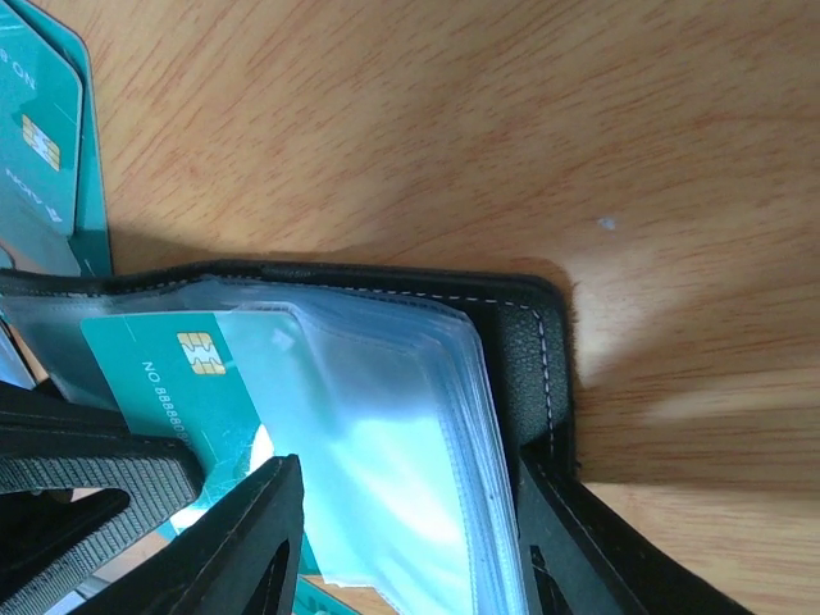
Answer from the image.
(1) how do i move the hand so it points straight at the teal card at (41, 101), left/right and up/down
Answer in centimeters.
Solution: Left by 7.6 cm, then up by 6.5 cm
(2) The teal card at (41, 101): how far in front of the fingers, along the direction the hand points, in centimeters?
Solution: Roughly 3.9 cm
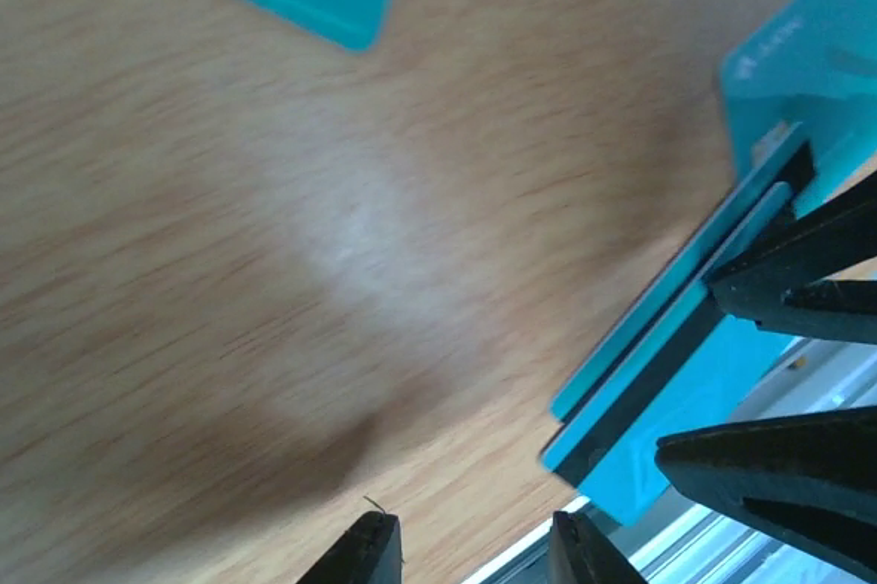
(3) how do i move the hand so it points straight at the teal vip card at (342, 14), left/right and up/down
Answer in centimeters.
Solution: Left by 1.7 cm, then up by 7.7 cm
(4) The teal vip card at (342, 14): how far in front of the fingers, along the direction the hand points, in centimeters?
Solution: Roughly 1.1 cm
